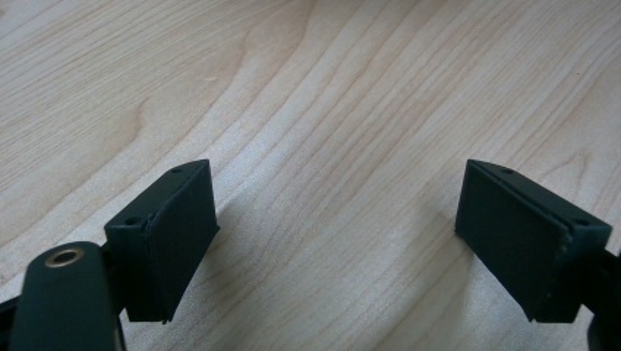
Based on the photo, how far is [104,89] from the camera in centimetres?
12.8

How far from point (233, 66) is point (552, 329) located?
14.1 centimetres

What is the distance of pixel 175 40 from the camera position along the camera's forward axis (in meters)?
0.141

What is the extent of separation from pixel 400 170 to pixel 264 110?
56 millimetres

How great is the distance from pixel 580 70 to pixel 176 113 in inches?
6.64

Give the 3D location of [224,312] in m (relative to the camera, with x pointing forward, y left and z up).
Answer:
(0.093, 0.025, -0.040)

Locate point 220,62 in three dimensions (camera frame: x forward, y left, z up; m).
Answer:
(0.135, 0.038, 0.048)

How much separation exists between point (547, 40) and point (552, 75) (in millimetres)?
20

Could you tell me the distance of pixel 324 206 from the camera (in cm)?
10.7

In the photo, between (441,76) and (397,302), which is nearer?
(397,302)

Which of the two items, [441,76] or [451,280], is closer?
[451,280]

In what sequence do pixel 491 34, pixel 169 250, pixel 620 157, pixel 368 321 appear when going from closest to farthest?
pixel 169 250 < pixel 368 321 < pixel 620 157 < pixel 491 34

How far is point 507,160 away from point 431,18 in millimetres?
76

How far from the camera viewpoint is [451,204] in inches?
4.26

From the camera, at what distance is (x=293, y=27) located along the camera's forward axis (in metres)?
0.144

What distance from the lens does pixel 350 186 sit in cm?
11.0

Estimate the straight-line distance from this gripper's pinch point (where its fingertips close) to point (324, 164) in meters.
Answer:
0.008

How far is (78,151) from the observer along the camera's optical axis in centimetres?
11.6

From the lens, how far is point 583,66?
0.444 feet

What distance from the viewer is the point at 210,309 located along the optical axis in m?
0.093

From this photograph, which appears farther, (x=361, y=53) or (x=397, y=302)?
(x=361, y=53)

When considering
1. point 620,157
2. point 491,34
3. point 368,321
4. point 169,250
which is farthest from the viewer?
point 491,34

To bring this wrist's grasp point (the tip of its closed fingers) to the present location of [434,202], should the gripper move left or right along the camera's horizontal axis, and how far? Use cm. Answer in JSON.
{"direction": "right", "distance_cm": 3.2}

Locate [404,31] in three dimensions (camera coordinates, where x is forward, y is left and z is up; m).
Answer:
(0.142, -0.042, 0.065)

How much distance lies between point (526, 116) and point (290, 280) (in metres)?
0.110

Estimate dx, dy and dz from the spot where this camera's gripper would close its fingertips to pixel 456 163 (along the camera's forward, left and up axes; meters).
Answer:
(0.003, -0.043, 0.007)

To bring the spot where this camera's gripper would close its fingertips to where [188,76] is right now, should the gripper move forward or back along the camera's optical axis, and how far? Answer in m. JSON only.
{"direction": "forward", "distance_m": 0.020}
